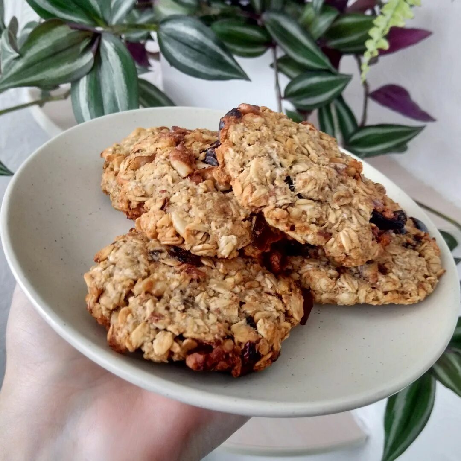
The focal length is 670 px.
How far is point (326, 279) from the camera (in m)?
0.263
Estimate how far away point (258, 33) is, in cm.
36.7
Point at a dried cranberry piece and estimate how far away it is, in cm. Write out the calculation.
Pixel: (388, 221)
Edges: (369, 220), (406, 220)
Size in the image = 406 − 369 = 37 px
Physical size ≈ 1.5 cm
Distance = focal length × physical size / size in the image = 670 × 1.5 / 37 = 27.2 cm
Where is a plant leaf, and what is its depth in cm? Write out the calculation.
Pixel: (196, 50)
Edges: (160, 25), (248, 79)
Size in the image = √((248 − 160)² + (79 − 25)²) = 103 px
Physical size ≈ 5.3 cm
Distance = focal length × physical size / size in the image = 670 × 5.3 / 103 = 34.5 cm
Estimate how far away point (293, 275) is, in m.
0.267
